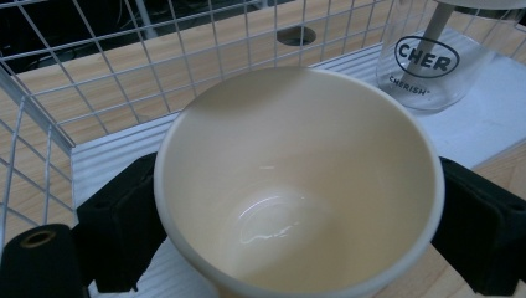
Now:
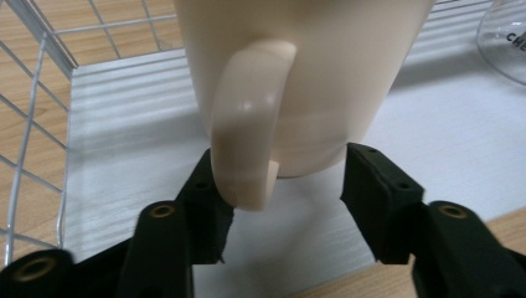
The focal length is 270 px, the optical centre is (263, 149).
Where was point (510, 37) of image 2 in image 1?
[391, 79]
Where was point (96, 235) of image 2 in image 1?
hidden
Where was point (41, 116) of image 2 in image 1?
[48, 188]
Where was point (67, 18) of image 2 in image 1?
[61, 106]
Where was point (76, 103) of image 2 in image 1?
[77, 175]
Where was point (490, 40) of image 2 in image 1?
[383, 81]
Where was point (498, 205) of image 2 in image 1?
hidden
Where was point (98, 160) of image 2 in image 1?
hidden
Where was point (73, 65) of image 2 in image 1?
[71, 144]
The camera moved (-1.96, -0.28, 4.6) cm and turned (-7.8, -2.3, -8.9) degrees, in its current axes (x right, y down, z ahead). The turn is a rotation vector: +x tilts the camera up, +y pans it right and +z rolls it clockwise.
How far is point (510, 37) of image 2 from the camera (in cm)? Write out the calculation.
Match in image 1: (391, 79)
Lens distortion: small
Without the rotation = (391, 79) rotated by (7.8, 2.3, 8.9) degrees = (423, 60)
Disparity in x = 423 − 510 = -87 px
Pixels from centre = 423 − 263 = 160 px
Depth = (focal length × move right − pixels from centre × move ahead) / disparity = (270 × (-1.96) − 160 × 4.6) / (-87) = (-529.2 − 736) / (-87) = -1265.2 / (-87) = 14.5 cm
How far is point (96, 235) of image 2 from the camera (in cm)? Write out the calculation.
Match in image 1: hidden, so can't triangulate
Estimated depth ≈ 11.3 cm
